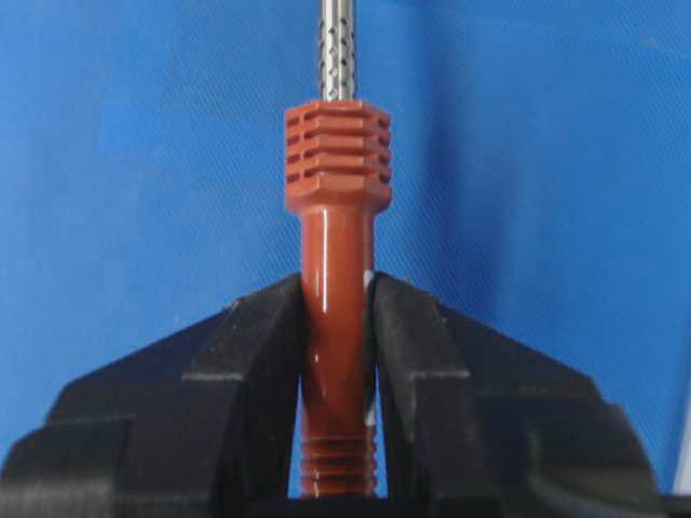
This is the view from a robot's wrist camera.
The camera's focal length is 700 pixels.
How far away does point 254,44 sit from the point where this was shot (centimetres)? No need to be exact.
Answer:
about 21 cm
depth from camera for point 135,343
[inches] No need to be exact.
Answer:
about 8 in
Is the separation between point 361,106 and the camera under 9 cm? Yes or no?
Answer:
no
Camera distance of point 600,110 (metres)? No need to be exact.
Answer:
about 0.19 m
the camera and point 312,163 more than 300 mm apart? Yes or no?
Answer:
no
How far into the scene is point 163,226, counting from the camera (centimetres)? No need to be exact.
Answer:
about 21 cm
